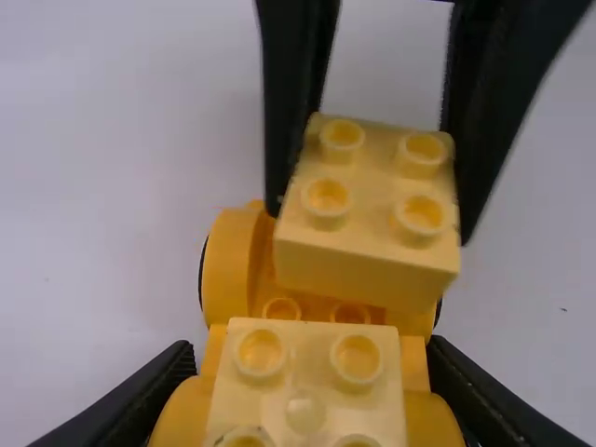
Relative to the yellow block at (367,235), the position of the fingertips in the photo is lower.
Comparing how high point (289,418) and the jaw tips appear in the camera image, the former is lower.
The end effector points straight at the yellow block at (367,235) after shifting 10 mm right and 43 mm up.
